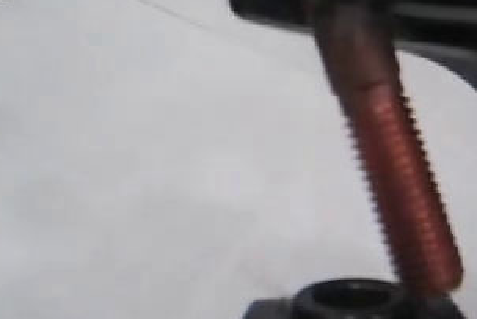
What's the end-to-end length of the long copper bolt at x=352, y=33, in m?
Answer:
Roughly 0.044 m.
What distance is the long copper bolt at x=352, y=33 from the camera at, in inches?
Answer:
It's 4.4 in away.
